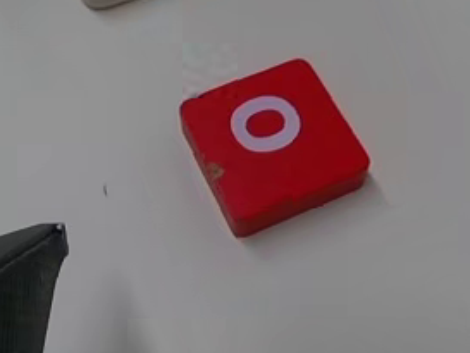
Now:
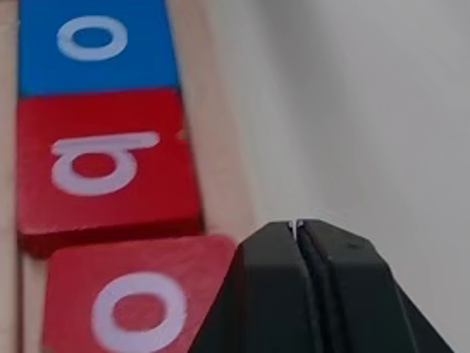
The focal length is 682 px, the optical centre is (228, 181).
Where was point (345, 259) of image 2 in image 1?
on the gripper
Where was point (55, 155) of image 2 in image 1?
out of view
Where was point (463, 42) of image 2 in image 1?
out of view
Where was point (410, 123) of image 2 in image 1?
out of view
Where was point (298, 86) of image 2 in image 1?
out of view
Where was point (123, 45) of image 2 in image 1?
out of view
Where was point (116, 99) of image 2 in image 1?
out of view
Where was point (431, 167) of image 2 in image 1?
out of view
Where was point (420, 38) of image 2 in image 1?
out of view
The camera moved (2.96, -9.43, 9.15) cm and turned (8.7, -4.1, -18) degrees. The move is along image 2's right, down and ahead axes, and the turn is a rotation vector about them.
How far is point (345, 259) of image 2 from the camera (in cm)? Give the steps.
Match in image 1: it moves with the camera, so can't triangulate
Depth by eye ≈ 7.8 cm
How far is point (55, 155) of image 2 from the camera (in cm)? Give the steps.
Match in image 1: out of view, so can't triangulate
Depth by eye ≈ 12.4 cm
